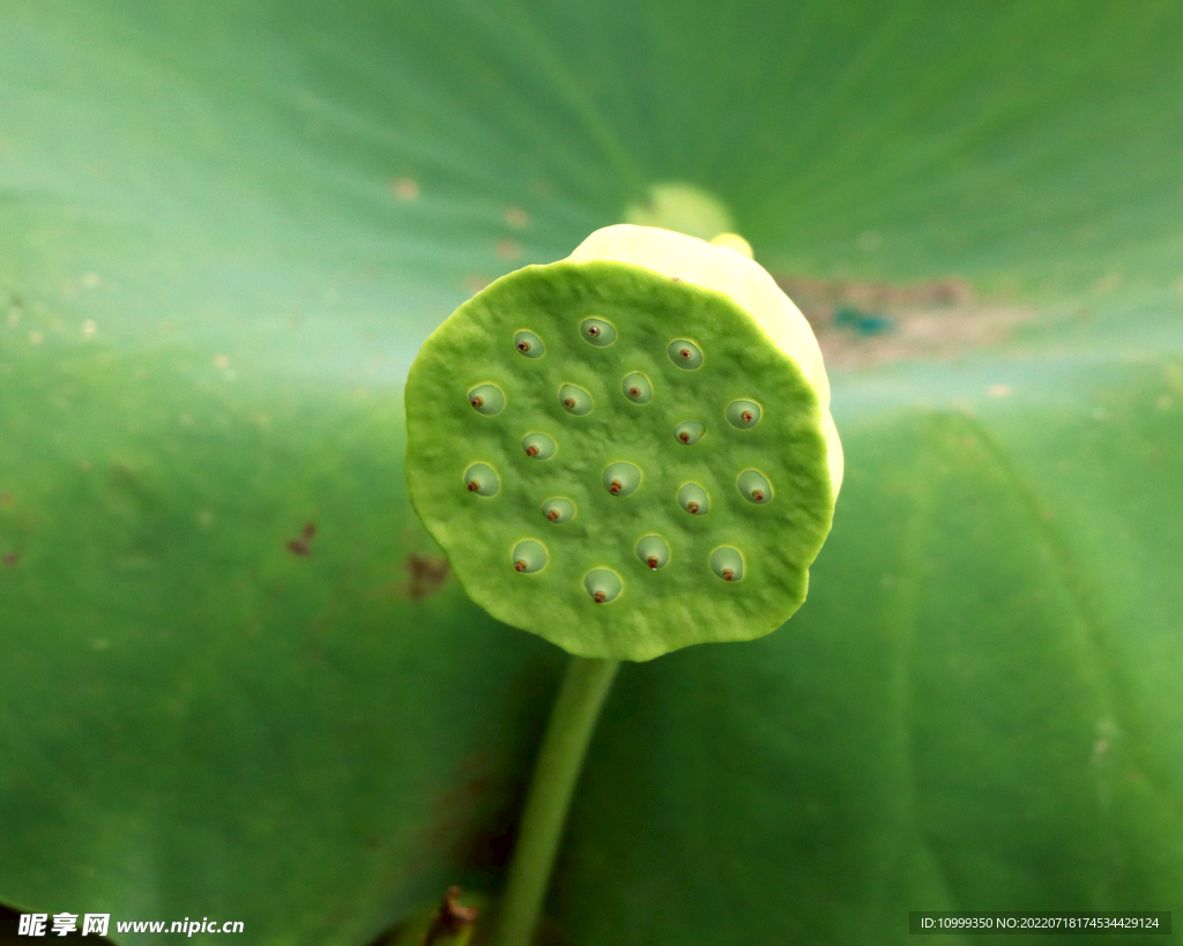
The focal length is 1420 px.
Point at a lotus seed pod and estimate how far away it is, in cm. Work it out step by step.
Pixel: (630, 448)
Edges: (424, 349), (825, 537)
Span in pixels = sqrt((825 - 424)**2 + (537 - 349)**2) = 443 px
True span ~ 9.0 cm
Depth = focal length * true span / span in pixels = 1420 * 9.0 / 443 = 28.8 cm
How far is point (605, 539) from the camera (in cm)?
29.5
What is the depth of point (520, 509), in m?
0.29
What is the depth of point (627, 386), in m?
0.28
